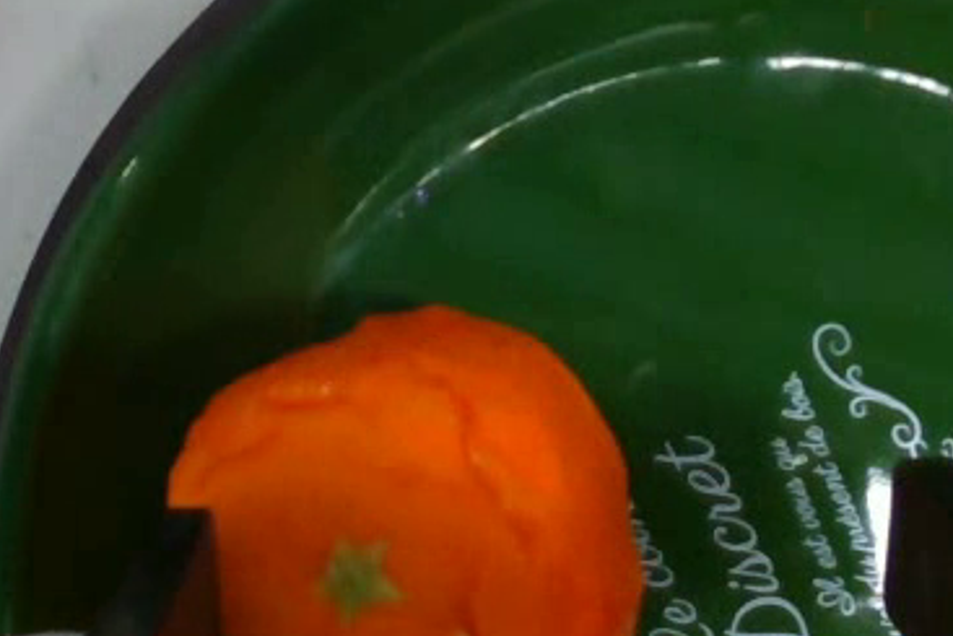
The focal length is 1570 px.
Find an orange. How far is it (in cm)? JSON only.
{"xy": [406, 541], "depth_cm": 18.0}
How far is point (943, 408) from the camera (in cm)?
22.7
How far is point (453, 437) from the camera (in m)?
0.180
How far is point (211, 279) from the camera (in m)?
0.225
